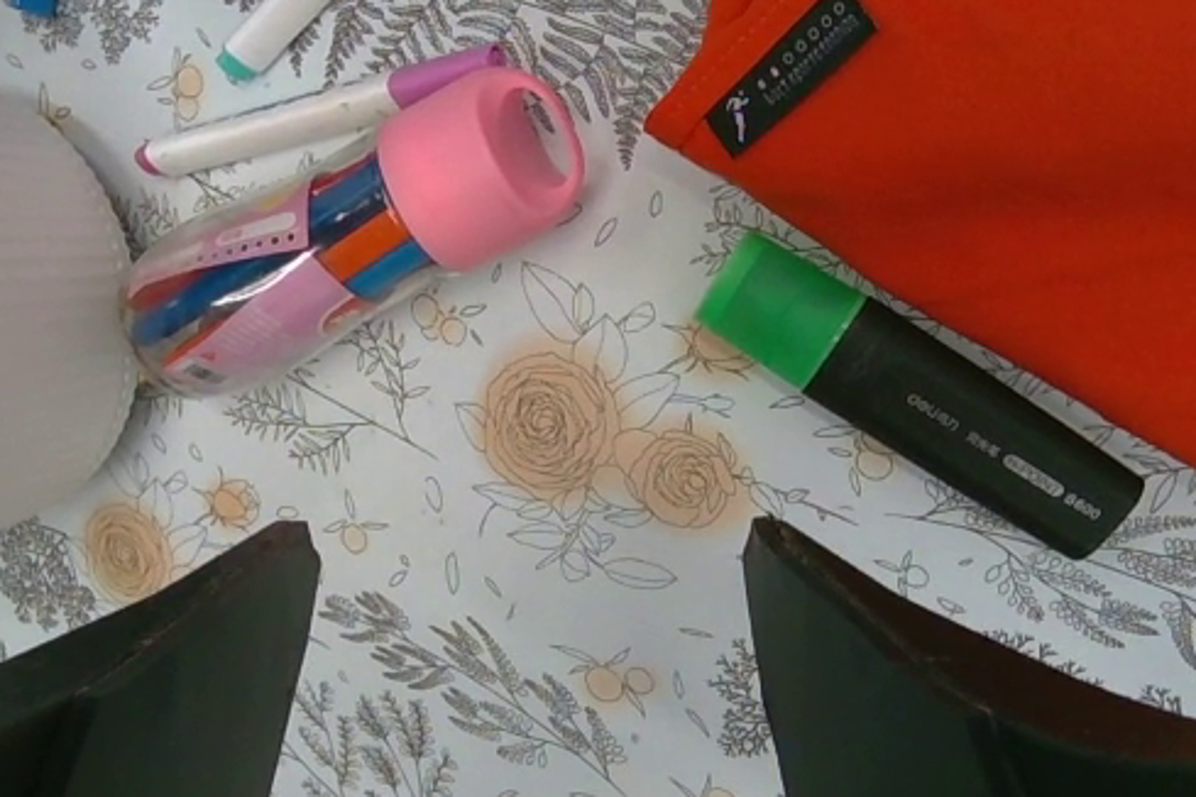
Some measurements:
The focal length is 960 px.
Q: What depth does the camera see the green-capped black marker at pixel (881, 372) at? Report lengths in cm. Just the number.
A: 21.8
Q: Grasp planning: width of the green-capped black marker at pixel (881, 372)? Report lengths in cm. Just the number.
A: 2.6
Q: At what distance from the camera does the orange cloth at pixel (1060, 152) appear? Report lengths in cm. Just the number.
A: 18.2
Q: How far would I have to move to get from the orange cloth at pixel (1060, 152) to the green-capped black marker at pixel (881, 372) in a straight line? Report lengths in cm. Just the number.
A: 5.8
